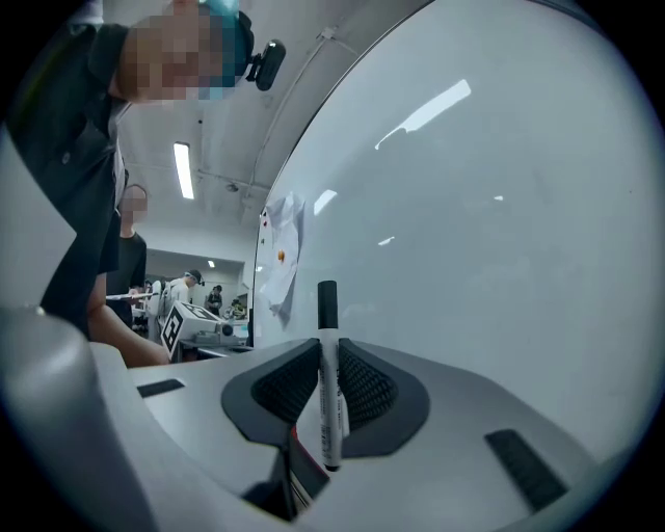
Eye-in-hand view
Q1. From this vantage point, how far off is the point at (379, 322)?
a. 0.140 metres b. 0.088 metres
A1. a.

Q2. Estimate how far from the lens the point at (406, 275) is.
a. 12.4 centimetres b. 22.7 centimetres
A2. a.

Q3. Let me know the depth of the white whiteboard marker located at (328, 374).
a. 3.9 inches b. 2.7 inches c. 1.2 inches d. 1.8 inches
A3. a.

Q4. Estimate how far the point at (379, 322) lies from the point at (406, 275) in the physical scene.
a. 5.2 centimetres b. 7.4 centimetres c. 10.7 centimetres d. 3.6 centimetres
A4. a.

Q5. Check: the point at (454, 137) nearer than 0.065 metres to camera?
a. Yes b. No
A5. b.

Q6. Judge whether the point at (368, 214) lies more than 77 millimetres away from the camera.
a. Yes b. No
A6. a.

